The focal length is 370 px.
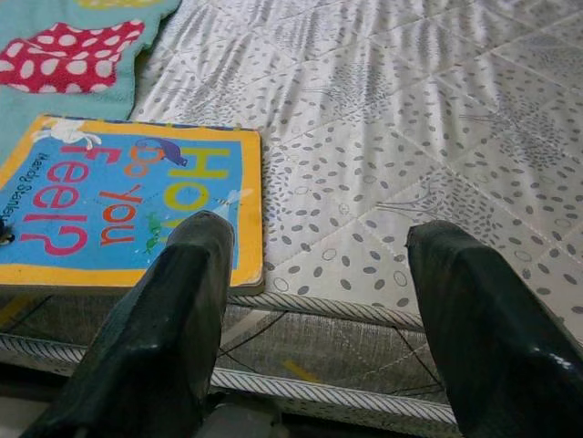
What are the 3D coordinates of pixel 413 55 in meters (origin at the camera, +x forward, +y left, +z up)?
(0.414, -0.136, 0.179)

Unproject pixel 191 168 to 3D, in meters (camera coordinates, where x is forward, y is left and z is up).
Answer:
(0.295, 0.078, 0.038)

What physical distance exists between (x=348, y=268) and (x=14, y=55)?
0.402 meters

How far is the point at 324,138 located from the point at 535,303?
0.278 meters

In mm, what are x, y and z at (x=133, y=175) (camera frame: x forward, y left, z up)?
(288, 121, 31)

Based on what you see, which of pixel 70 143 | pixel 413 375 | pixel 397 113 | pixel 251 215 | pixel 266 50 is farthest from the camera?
pixel 266 50

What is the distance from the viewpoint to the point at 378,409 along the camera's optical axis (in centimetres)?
24.9

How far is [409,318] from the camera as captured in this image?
0.230m

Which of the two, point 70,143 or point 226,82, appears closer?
point 70,143

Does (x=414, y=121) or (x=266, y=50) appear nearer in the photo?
(x=414, y=121)

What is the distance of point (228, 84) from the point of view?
0.376 m

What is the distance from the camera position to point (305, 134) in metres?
0.331

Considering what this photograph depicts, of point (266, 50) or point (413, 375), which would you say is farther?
point (266, 50)

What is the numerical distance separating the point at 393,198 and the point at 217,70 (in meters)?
0.232

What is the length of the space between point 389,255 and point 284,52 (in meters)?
0.271

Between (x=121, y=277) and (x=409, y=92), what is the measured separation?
12.14 inches

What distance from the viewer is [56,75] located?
36.1 centimetres

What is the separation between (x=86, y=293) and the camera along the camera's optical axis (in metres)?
0.229

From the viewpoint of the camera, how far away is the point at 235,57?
40.4 cm

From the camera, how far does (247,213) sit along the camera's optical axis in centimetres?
26.9

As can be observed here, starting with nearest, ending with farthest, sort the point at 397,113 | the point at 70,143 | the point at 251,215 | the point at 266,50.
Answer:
the point at 251,215 → the point at 70,143 → the point at 397,113 → the point at 266,50

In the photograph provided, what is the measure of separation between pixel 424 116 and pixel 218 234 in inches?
12.37

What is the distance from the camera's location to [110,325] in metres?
0.063
